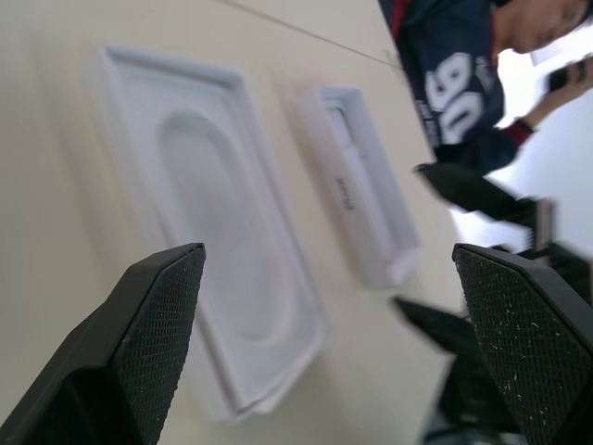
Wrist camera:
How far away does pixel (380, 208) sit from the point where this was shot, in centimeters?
38.3 cm
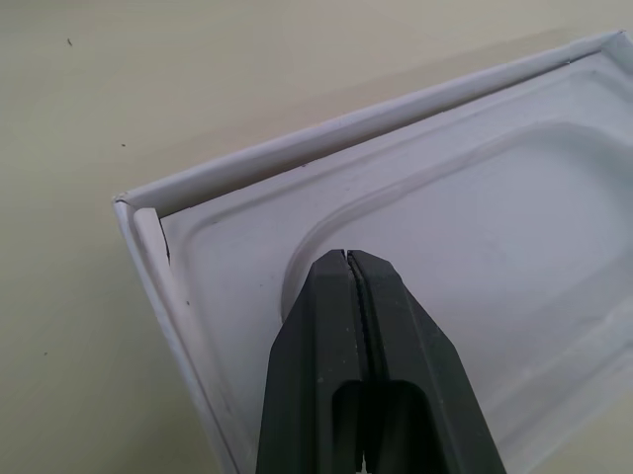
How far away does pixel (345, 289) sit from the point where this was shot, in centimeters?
7.5 cm
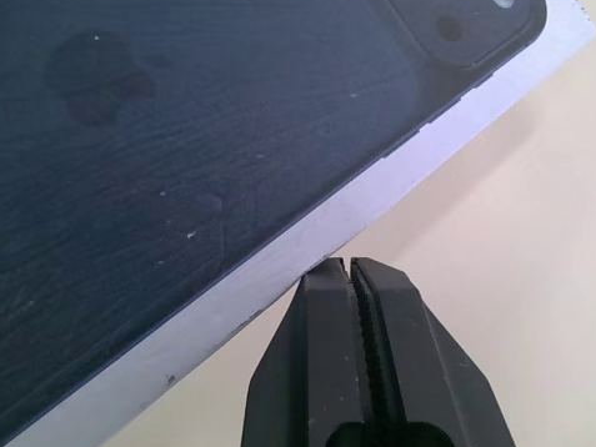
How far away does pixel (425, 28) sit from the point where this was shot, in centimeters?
11.1 cm
